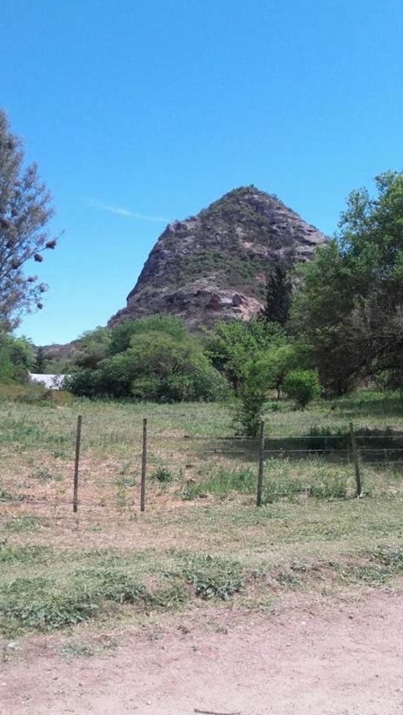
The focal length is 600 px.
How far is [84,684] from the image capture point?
12.9 feet

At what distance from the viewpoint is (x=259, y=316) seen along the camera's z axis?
6523cm

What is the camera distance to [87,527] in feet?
27.8

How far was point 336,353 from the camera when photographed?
17.8 metres

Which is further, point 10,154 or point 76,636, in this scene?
point 10,154

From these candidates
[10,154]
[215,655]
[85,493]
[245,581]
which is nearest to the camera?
[215,655]

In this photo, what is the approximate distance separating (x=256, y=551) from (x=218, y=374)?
44.2 metres

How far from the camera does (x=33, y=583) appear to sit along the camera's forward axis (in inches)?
222

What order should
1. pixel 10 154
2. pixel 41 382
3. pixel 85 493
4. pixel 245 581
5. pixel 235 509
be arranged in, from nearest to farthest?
1. pixel 245 581
2. pixel 235 509
3. pixel 85 493
4. pixel 10 154
5. pixel 41 382

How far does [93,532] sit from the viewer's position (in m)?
8.20

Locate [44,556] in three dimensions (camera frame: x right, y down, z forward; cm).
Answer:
(-179, 227, 687)

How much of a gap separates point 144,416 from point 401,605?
25.8 m

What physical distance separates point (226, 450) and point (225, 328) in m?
24.6

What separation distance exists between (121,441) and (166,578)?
13.6m

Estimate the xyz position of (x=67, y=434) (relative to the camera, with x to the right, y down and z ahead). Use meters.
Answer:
(-4.62, 2.66, 20.85)

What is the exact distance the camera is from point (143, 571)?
19.4 feet

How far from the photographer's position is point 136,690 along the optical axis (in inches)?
153

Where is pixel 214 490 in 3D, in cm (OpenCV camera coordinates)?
(24, 247, 1114)

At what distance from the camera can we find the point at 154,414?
1306 inches

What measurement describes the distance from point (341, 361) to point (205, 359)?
3437cm

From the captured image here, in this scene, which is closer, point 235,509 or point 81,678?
point 81,678

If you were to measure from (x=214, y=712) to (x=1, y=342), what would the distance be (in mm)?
44399

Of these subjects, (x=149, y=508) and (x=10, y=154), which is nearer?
(x=149, y=508)
